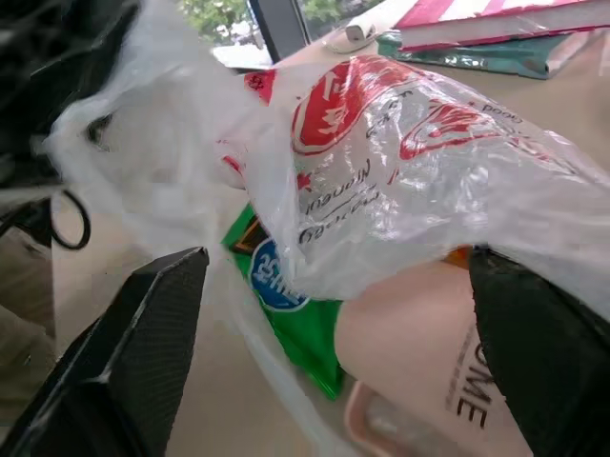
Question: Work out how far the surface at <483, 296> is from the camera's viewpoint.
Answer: 3.3 inches

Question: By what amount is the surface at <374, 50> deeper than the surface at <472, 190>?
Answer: 17.7 inches

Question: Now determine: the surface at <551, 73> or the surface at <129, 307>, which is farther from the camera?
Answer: The surface at <551, 73>

